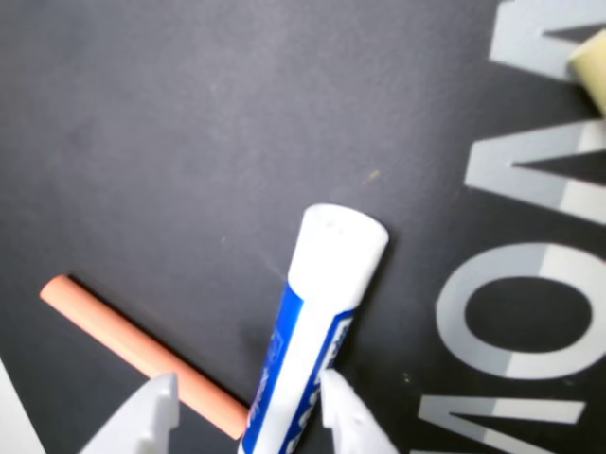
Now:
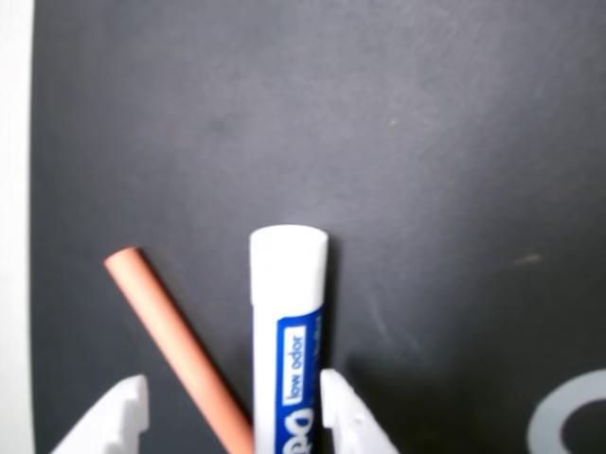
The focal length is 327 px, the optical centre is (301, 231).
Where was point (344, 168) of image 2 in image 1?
[197, 142]
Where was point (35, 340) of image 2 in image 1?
[15, 387]
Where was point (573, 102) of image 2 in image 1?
[353, 19]
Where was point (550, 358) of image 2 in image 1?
[423, 259]
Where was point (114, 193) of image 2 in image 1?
[23, 229]
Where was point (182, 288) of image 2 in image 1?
[110, 298]
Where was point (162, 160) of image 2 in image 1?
[49, 185]
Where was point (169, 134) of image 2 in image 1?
[45, 159]
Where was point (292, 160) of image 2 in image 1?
[152, 148]
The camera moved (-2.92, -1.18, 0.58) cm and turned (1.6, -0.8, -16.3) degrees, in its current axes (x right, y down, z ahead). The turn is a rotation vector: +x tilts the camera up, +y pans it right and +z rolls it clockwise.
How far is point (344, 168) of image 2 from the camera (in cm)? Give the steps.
In image 1: (197, 142)
Lens distortion: small
With the camera's turn undone = (197, 142) rotated by (-1.6, 0.8, 16.3) degrees = (230, 127)
Disparity in x = 230 - 344 = -114 px
Pixels from centre = 230 - 301 = -71 px
Depth = (focal length × move right - pixels from centre × move ahead) / disparity = (327 × (-2.92) - (-71) × 0.58) / (-114) = (-954.84 - (-41.18)) / (-114) = -913.66 / (-114) = 8.0 cm
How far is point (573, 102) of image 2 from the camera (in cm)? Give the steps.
In image 1: (353, 19)
Lens distortion: small
With the camera's turn undone = (353, 19) rotated by (-1.6, 0.8, 16.3) degrees = (412, 54)
Disparity in x = 412 - 573 = -161 px
Pixels from centre = 412 - 301 = 111 px
Depth = (focal length × move right - pixels from centre × move ahead) / disparity = (327 × (-2.92) - 111 × 0.58) / (-161) = (-954.84 - 64.38) / (-161) = -1019.22 / (-161) = 6.3 cm
